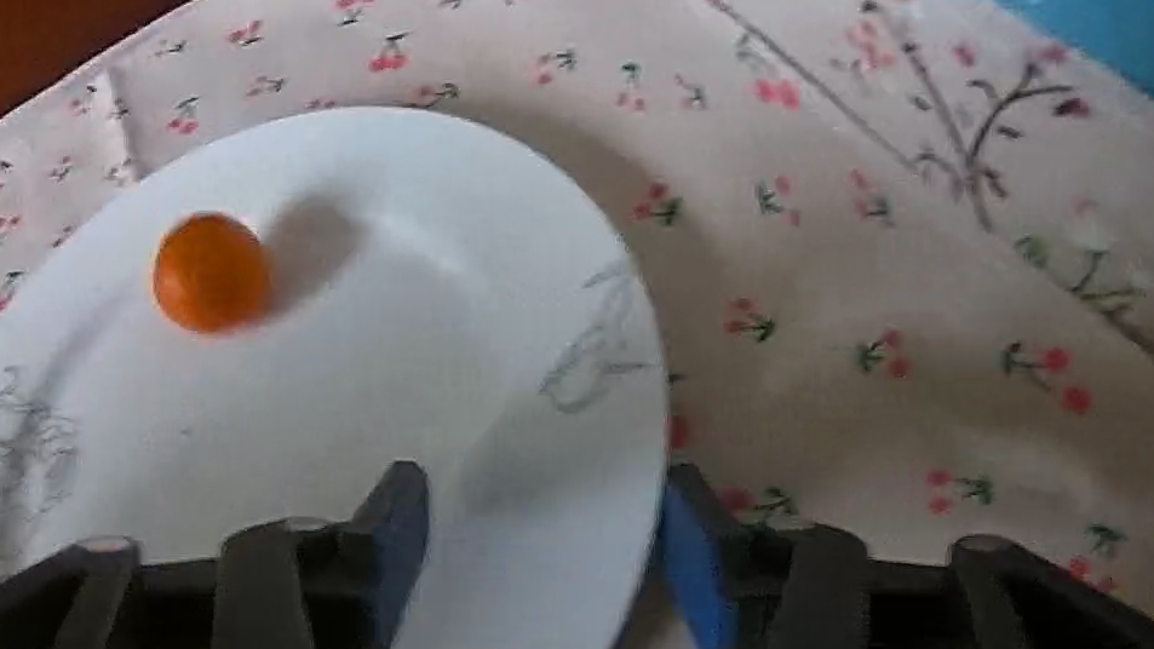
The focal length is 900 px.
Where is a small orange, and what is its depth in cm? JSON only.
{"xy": [214, 275], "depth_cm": 20.3}
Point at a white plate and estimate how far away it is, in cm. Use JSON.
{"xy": [463, 319], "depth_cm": 19.8}
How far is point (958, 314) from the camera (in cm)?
14.7
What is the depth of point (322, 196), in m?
0.23
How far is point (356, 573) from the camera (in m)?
0.10
